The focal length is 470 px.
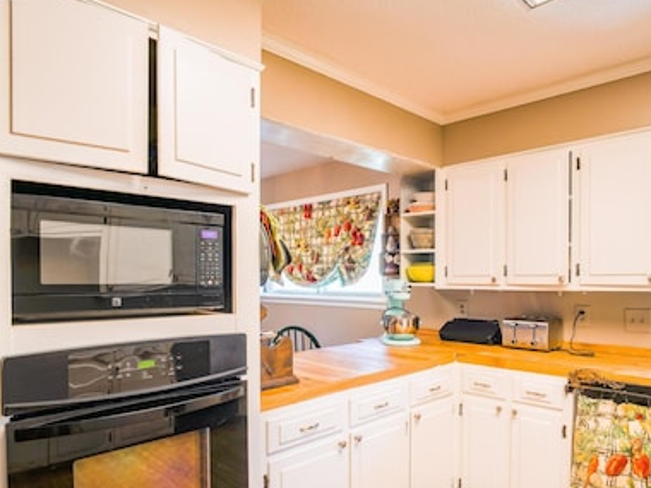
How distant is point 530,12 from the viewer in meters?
2.10

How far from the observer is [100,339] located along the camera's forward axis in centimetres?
134

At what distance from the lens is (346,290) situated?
4.66 m

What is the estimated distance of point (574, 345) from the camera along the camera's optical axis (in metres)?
2.78

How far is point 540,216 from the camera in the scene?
2731 mm

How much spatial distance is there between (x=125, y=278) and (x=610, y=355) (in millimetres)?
2528

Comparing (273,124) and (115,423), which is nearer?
(115,423)

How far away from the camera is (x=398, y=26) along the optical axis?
2.23m

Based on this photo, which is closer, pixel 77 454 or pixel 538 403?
pixel 77 454

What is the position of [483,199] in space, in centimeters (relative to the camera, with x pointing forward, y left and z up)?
(299, -101, 27)

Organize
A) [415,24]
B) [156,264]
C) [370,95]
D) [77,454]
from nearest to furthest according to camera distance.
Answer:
[77,454] → [156,264] → [415,24] → [370,95]

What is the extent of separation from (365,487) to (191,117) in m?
1.72

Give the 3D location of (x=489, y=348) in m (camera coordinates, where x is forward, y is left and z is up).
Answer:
(2.79, -1.01, -0.65)

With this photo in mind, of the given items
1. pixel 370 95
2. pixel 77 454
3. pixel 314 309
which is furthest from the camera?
pixel 314 309

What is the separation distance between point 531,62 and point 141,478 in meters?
2.65

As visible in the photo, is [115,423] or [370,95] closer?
[115,423]

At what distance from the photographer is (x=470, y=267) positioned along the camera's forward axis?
302cm

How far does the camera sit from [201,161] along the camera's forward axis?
1592 millimetres

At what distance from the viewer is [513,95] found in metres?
3.01

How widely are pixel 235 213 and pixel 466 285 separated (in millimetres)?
1873

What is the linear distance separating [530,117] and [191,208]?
7.62 feet

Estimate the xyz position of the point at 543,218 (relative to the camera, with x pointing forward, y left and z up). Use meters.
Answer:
(2.72, -1.28, 0.14)

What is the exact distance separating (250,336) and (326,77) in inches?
60.6
